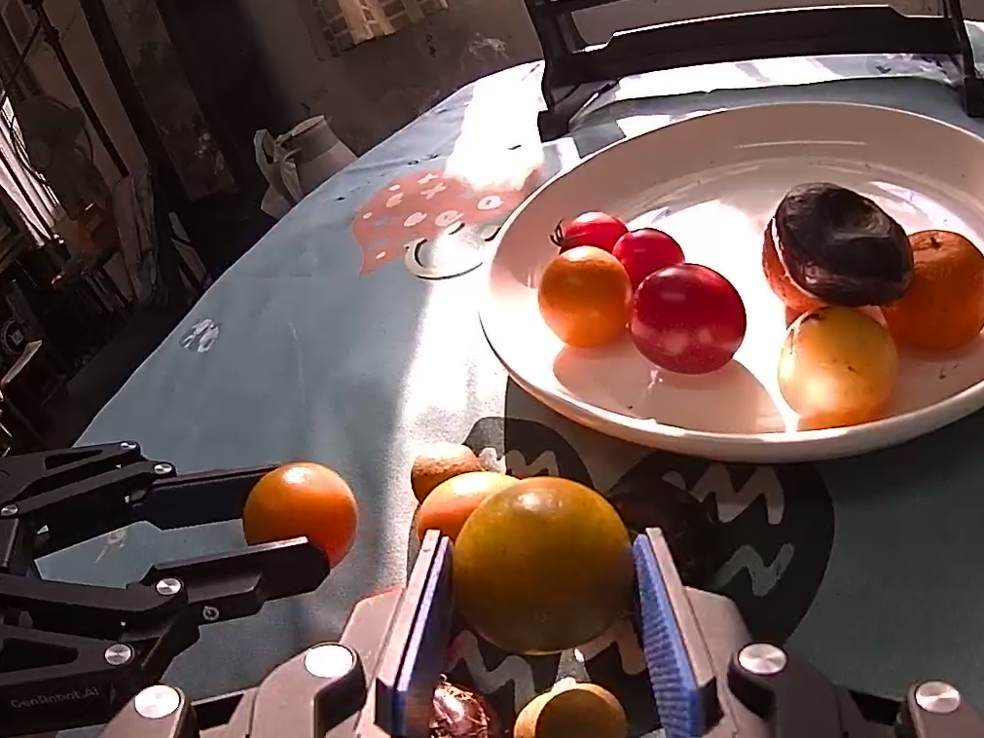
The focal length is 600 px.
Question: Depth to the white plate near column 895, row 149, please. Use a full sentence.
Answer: Measured from the camera, the white plate near column 895, row 149 is 25.9 centimetres away.

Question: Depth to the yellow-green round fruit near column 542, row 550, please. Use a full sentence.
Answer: Measured from the camera, the yellow-green round fruit near column 542, row 550 is 10.8 centimetres away.

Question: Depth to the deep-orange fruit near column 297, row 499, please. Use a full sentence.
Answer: Measured from the camera, the deep-orange fruit near column 297, row 499 is 16.8 centimetres away.

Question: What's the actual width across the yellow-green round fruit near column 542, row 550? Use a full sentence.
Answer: The yellow-green round fruit near column 542, row 550 has a width of 3.4 centimetres.

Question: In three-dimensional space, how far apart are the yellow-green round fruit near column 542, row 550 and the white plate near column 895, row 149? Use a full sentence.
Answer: The distance from the yellow-green round fruit near column 542, row 550 to the white plate near column 895, row 149 is 28.7 centimetres.

